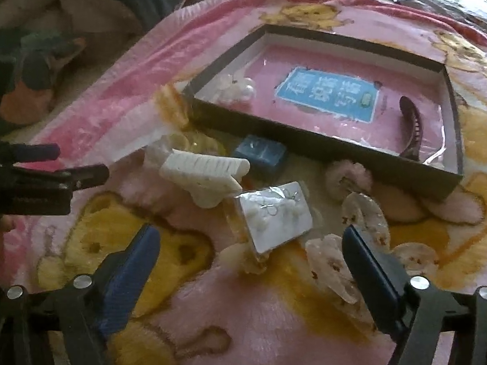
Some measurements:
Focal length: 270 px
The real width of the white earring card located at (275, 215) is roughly 0.04 m.
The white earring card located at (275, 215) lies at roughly 0.18 m from the camera.
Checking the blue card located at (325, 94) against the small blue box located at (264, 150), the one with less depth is the small blue box.
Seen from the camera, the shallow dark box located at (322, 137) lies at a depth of 0.22 m.
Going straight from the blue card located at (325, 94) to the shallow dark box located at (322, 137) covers 0.11 m.
